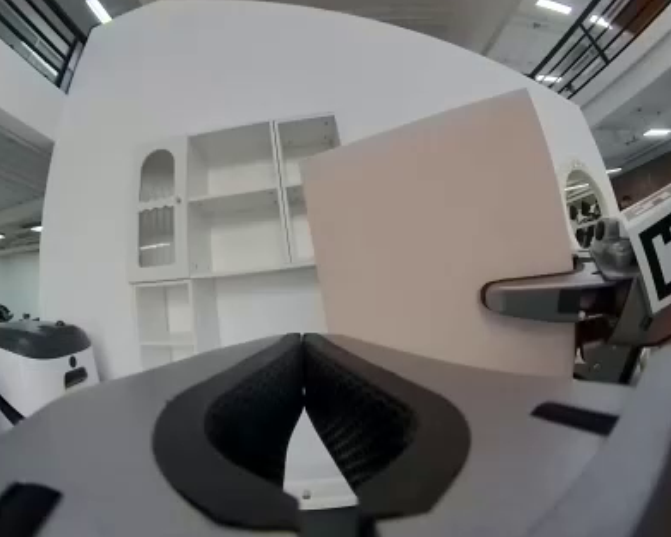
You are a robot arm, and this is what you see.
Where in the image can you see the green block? I can't see the green block here.
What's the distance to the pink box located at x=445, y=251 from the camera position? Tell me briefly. Along the camera's viewing axis, the pink box located at x=445, y=251 is 9.0 inches out.
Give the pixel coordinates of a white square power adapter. I don't see a white square power adapter.
